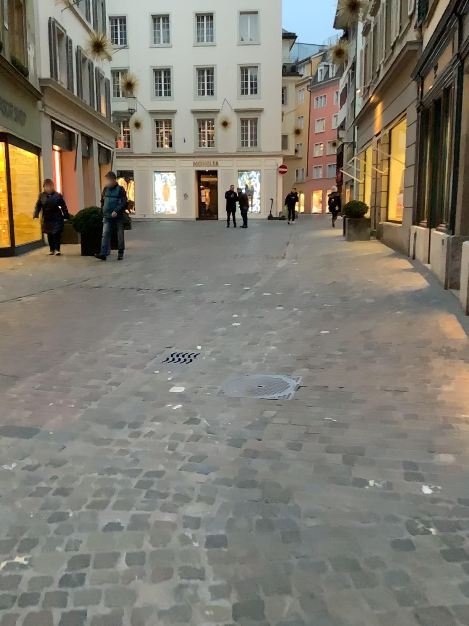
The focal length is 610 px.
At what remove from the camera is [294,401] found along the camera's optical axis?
365cm

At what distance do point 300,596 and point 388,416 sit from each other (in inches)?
64.0

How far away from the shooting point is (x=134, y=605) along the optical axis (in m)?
1.91

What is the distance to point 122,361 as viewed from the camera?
4.54 meters

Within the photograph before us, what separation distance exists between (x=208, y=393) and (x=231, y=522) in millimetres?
1531

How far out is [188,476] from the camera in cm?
274

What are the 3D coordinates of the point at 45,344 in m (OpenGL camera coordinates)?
(-1.54, -0.26, -4.99)

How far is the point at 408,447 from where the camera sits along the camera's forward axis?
296 cm

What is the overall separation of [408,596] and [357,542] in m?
0.32

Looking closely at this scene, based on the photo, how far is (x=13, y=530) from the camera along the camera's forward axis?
2.35 meters

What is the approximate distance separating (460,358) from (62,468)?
2.93 meters

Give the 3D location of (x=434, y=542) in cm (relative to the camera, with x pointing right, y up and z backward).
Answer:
(71, -81, -216)

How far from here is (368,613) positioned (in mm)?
1829

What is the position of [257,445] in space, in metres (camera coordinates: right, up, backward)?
(0.11, -0.66, -3.06)

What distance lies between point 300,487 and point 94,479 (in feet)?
3.00

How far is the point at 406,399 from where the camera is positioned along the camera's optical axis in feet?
11.9

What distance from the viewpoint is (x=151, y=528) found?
91.6 inches
